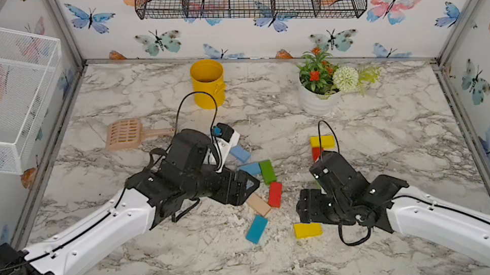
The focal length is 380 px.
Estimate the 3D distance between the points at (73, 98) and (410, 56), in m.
1.098
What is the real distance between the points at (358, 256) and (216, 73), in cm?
58.1
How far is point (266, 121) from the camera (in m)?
1.090
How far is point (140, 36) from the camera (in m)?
1.205
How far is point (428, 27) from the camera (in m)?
1.184
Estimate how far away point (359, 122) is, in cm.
108.6
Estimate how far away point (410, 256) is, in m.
0.855
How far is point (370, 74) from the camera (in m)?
1.007
